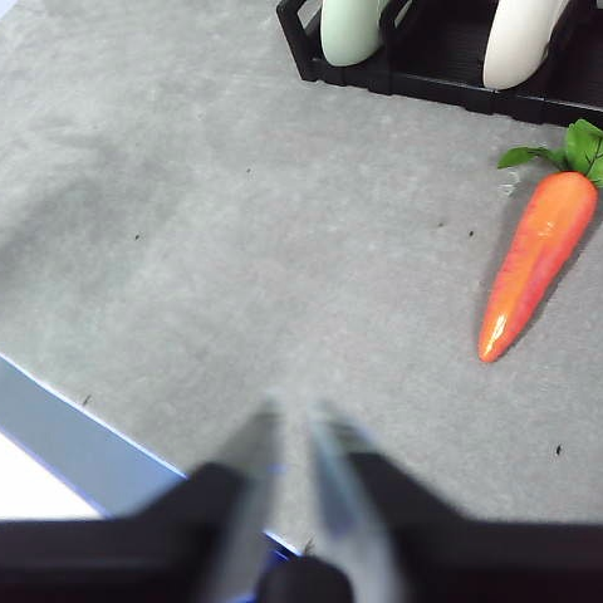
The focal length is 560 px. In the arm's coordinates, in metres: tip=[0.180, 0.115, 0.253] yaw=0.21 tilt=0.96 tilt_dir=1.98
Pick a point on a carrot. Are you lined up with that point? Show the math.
Carrot: at (538, 259)
Spot straight below the gripper: (404, 561)
Gap right in the picture ≈ 0.106 m
Gap up in the picture ≈ 0.172 m
Picture right, in the arm's axes = (cos(yaw), sin(yaw)) = (cos(0.21), sin(0.21)) = (0.978, 0.208)
Picture up, in the arm's axes = (-sin(yaw), cos(yaw)) = (-0.208, 0.978)
Move = gap right × picture right + gap up × picture up = 0.106 × (0.978, 0.208) + 0.172 × (-0.208, 0.978) = (0.068, 0.190) m
New position = tip + move = (0.180, 0.115) + (0.068, 0.190) = (0.248, 0.305) m
Distance to move = √(0.068² + 0.190²) = 0.202 m
Lined up (within 0.02 m)? 0.202 ≥ 0.02, so no
